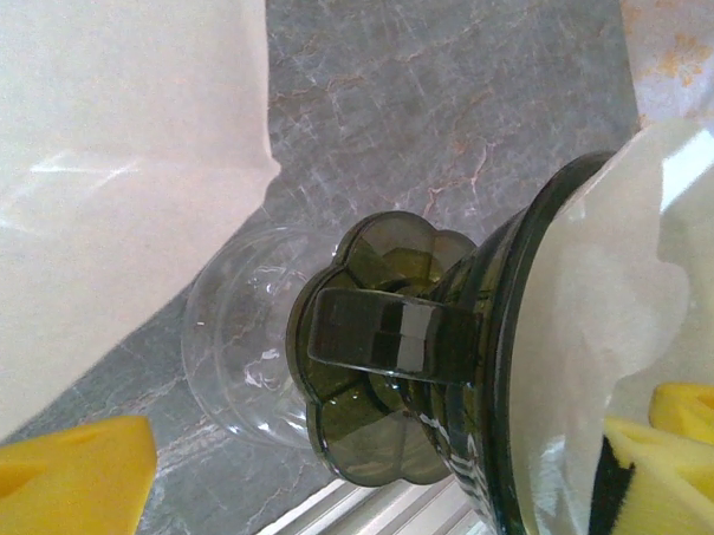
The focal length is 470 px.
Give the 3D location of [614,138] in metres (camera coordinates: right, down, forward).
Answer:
(0.280, -0.140, 0.506)

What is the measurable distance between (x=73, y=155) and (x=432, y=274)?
0.15 metres

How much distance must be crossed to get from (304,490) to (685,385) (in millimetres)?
199

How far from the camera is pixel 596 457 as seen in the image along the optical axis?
0.08 m

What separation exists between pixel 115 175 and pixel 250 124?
72 millimetres

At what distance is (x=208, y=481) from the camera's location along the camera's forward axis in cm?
21.7

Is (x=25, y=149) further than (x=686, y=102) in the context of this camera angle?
No

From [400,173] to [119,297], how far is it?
183mm

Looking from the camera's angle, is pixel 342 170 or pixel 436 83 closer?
pixel 342 170

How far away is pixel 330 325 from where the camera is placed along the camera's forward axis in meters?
0.08

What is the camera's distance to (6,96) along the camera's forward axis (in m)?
0.17

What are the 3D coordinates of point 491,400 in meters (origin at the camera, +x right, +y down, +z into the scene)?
(0.022, 0.022, 0.078)

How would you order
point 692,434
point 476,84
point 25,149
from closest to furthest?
1. point 692,434
2. point 25,149
3. point 476,84

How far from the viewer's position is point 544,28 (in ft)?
1.39

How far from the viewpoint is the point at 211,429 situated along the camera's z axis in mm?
219

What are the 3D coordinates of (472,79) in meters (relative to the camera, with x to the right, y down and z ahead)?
(0.088, -0.144, 0.354)

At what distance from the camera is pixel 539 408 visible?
0.08 metres

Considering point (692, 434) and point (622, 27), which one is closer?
point (692, 434)

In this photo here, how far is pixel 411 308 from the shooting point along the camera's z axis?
80mm

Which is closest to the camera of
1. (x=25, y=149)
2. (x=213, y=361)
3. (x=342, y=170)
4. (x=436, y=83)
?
(x=25, y=149)

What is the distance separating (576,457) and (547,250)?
0.120 feet

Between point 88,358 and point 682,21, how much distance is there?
26.95 inches

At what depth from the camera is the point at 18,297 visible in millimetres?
174
